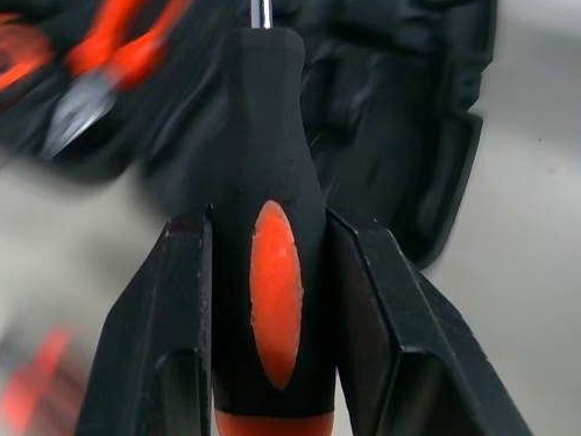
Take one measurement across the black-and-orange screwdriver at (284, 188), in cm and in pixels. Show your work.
Real size ≈ 1.8 cm
Edges: (222, 190), (319, 187)
Size in pixels = √((319 − 222)² + (190 − 187)²) = 97 px
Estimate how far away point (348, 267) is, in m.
0.072
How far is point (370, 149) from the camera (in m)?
0.208
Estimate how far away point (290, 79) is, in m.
0.095
